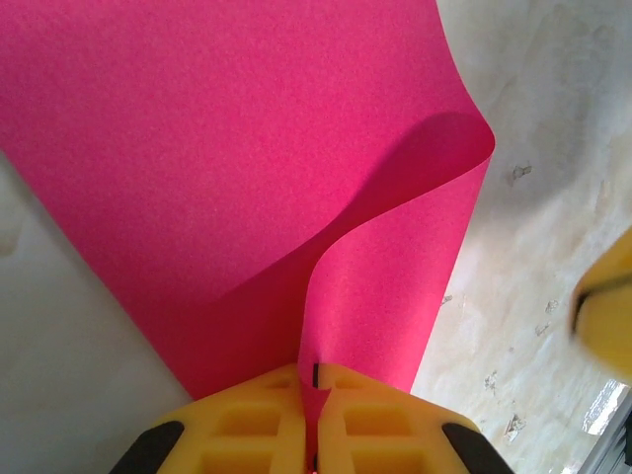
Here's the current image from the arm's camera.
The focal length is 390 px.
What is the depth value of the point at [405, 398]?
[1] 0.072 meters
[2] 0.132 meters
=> 1
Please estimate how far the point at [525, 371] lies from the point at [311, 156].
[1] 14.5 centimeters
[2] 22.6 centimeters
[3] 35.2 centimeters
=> 1
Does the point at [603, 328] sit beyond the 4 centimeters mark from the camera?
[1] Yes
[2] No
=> 1
